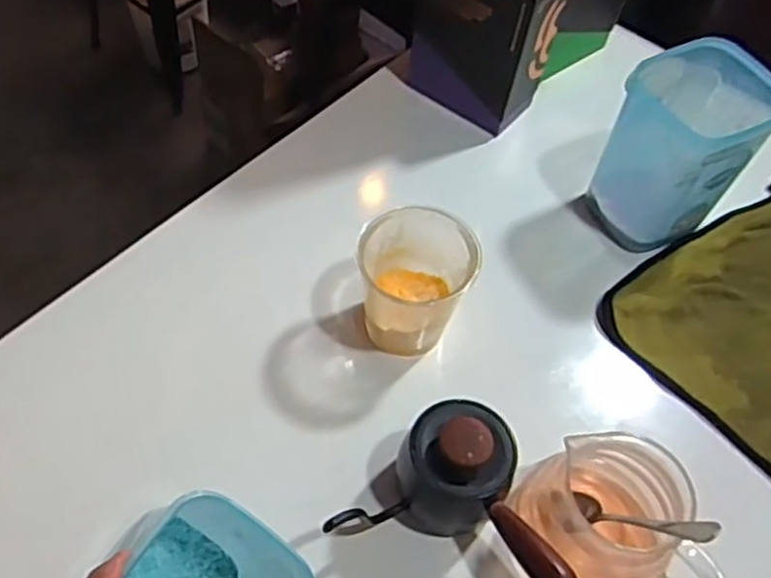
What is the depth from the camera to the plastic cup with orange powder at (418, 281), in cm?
58.3
